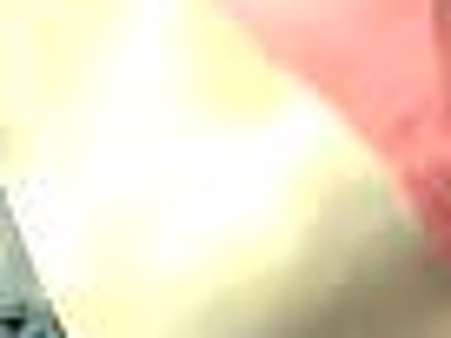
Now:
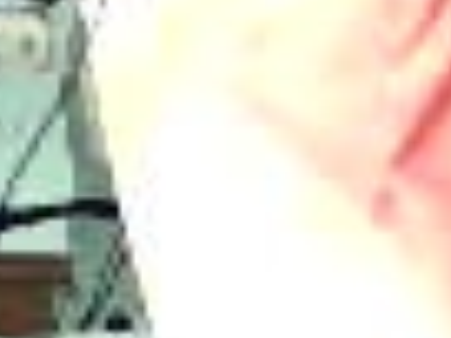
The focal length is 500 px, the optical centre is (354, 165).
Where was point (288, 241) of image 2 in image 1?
[150, 57]
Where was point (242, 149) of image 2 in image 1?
out of view
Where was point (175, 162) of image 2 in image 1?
out of view
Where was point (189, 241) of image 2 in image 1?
[38, 73]
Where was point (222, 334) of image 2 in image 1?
[79, 173]
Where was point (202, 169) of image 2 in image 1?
out of view
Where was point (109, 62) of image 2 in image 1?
out of view
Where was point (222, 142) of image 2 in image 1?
out of view
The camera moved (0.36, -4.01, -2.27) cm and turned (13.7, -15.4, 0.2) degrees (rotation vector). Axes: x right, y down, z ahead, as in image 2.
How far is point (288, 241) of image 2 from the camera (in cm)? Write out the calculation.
Match in image 1: (150, 57)
Lens distortion: too large to triangulate
Depth ≈ 30.2 cm
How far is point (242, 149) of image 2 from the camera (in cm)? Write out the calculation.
Match in image 1: out of view, so can't triangulate
Depth ≈ 33.6 cm
